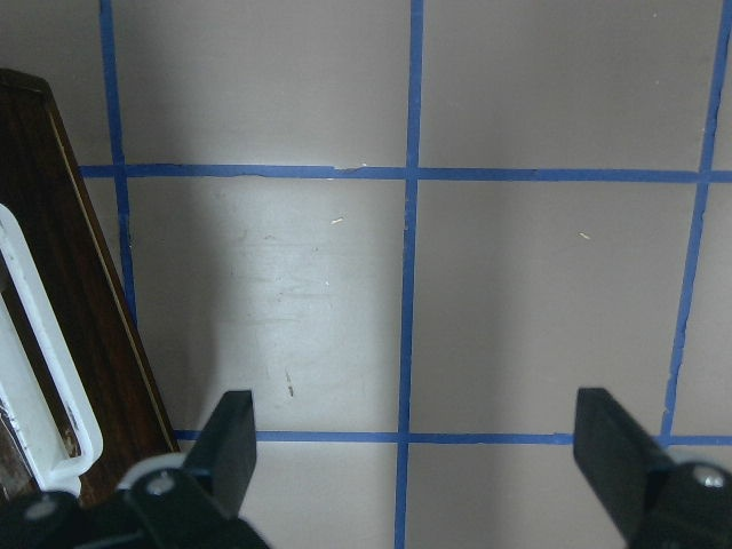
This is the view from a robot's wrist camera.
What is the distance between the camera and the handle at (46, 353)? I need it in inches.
11.6 inches
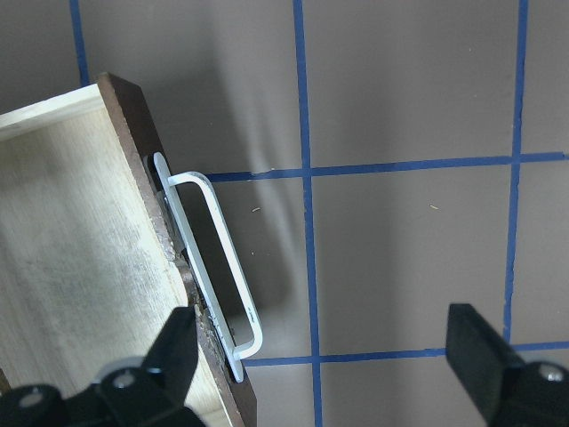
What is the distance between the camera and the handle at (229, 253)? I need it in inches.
13.2 inches
